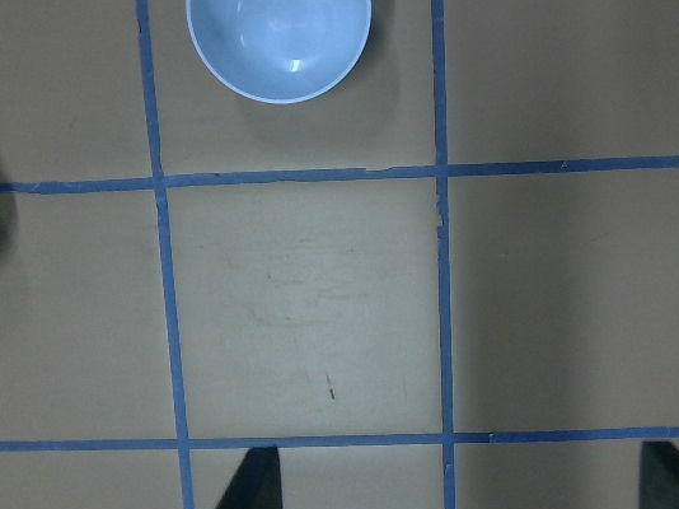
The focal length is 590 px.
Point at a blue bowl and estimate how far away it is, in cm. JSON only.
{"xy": [277, 6], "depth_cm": 47.1}
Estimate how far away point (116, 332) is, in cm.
52.6
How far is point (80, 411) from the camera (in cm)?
53.8
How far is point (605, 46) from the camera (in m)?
0.48
